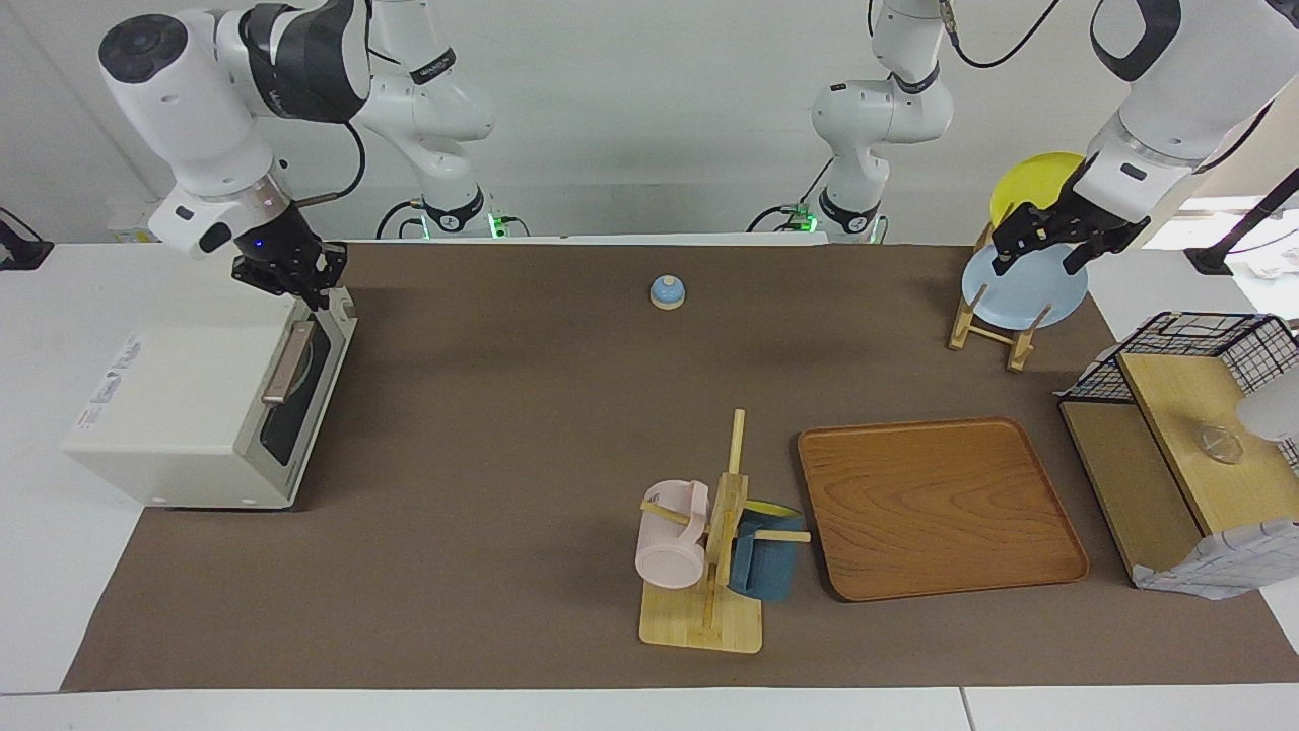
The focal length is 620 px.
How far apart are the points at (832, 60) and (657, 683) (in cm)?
150.5
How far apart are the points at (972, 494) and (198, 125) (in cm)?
104.1
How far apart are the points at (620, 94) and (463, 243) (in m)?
0.685
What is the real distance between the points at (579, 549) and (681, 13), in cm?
126.4
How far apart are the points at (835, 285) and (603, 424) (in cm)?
52.6
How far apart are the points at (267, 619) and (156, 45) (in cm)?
68.4
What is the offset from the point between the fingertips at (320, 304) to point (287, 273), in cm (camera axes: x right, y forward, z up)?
0.2, -7.6, 2.8
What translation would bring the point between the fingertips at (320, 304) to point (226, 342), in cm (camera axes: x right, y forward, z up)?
-13.8, 2.7, -4.9
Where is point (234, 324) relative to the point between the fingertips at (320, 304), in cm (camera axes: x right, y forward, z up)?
-14.1, 4.6, -2.3
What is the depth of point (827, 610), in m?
0.845
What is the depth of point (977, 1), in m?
1.495
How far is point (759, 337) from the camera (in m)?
1.114
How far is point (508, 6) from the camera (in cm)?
145.8
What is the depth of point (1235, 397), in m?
0.869
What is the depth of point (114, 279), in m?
1.163
